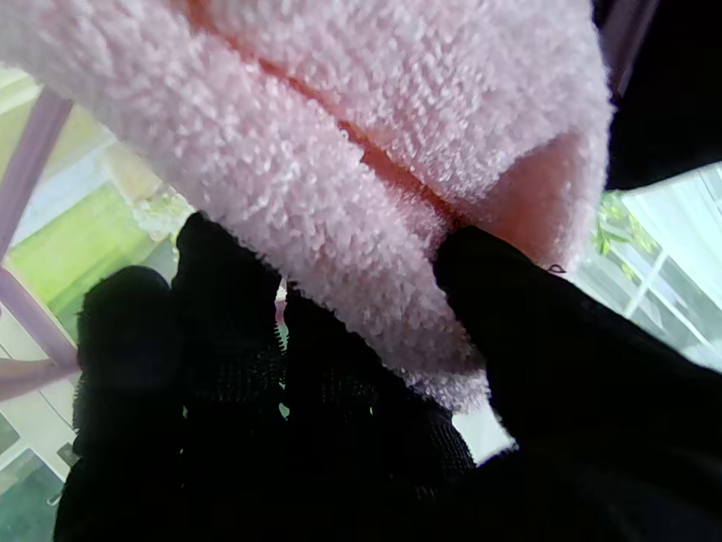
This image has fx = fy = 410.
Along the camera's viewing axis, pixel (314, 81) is 2.6 inches out.
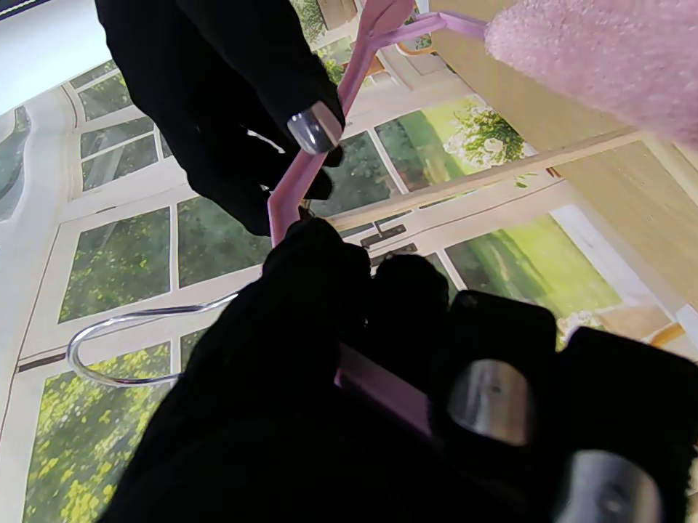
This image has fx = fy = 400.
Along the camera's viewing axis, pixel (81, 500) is 16.6 inches out.
